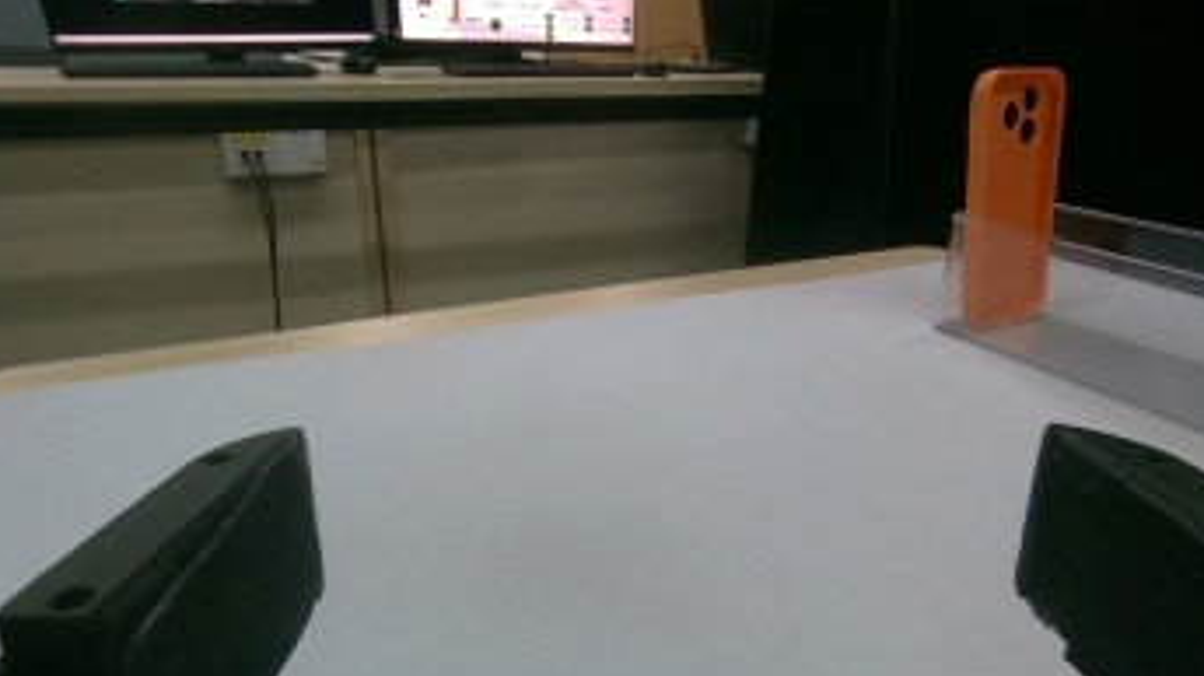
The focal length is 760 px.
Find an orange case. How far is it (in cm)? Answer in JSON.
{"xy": [1016, 117], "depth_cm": 45.2}
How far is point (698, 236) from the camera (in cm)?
189.4
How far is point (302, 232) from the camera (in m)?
1.41
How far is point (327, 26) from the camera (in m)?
1.60
